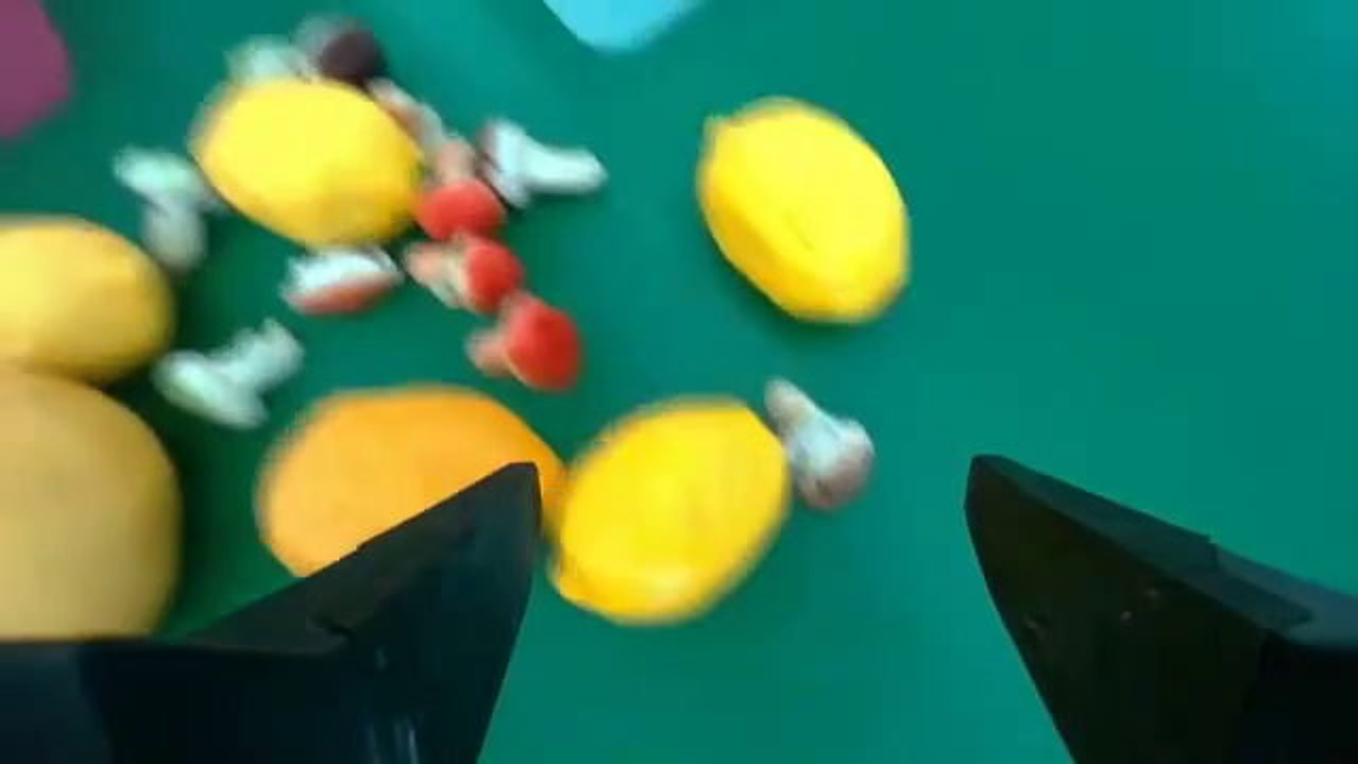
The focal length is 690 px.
required jaw opening for the lemon: 64 mm
depth at the orange fruit: 192 mm
